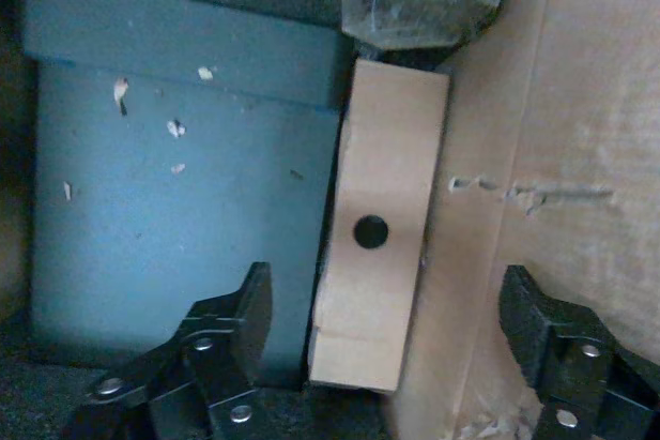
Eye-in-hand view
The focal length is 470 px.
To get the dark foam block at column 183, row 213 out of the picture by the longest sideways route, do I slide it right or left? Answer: right
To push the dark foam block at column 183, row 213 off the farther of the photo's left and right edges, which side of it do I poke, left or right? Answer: left
